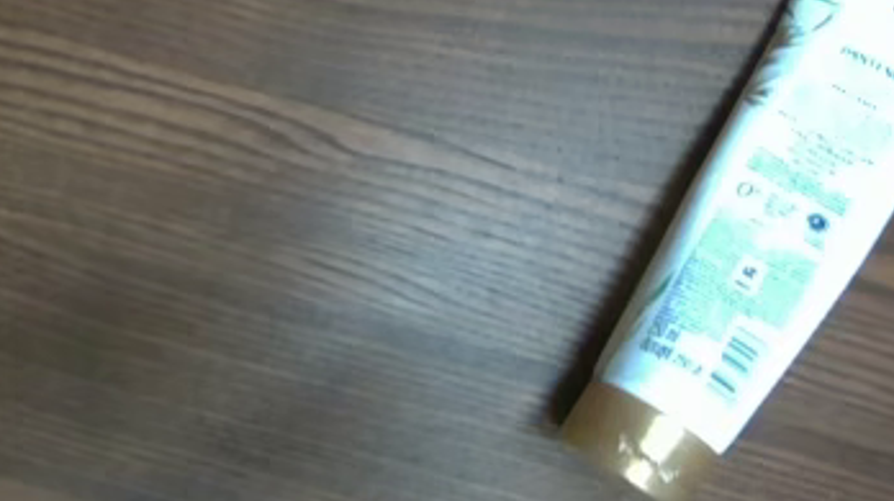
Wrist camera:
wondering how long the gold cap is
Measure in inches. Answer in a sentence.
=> Taking its longest dimension, the gold cap measures about 1.8 inches.
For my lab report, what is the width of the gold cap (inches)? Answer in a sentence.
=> From the image, the width of the gold cap is estimated at 1.0 inches.
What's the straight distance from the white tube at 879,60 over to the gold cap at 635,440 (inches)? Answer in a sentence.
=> The distance separating the white tube at 879,60 and the gold cap at 635,440 is roughly 6.2 inches.
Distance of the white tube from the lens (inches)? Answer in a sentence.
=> The distance from the camera to the white tube is 11.3 inches.
